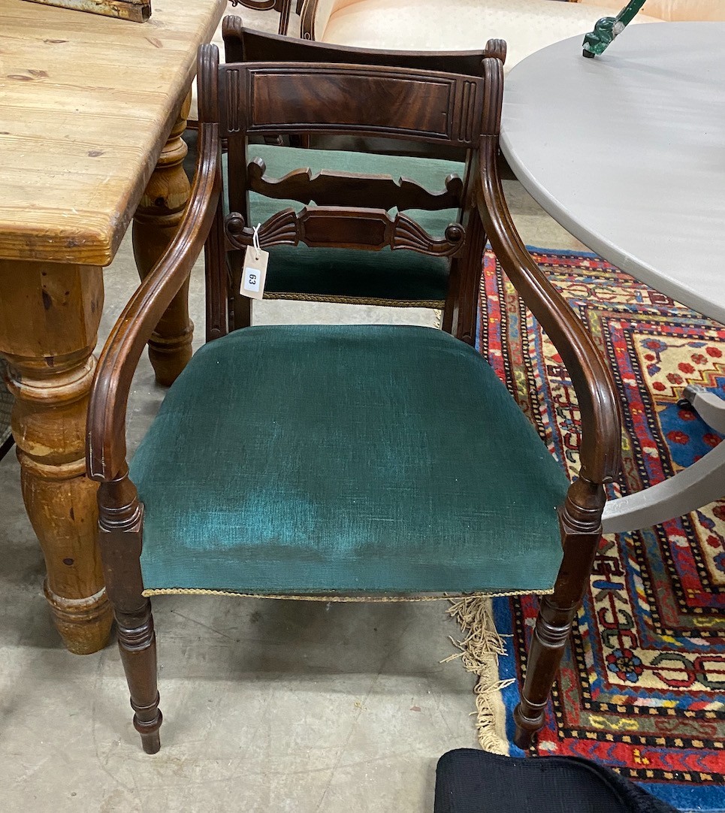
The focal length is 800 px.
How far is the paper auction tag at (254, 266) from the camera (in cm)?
121.5
